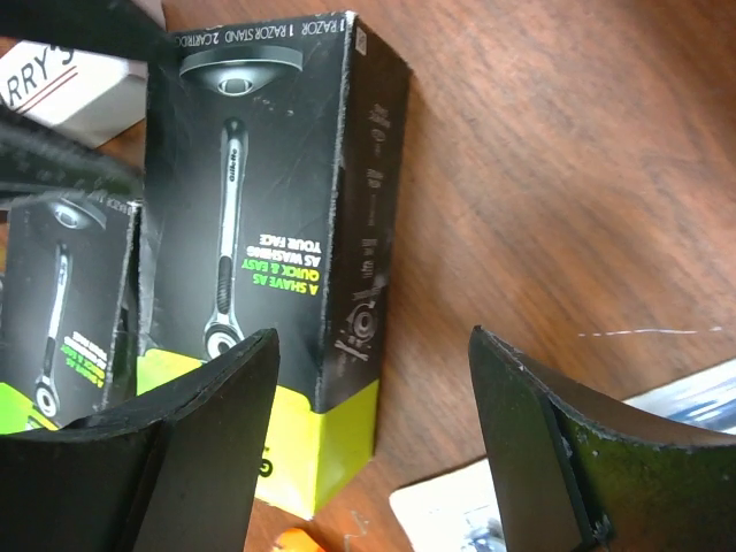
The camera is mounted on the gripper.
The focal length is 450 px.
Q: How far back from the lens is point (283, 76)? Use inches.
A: 6.2
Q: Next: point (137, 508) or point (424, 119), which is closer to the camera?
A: point (137, 508)
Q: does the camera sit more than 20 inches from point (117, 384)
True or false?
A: False
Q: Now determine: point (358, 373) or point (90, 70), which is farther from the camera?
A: point (90, 70)
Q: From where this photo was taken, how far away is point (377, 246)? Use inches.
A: 7.2
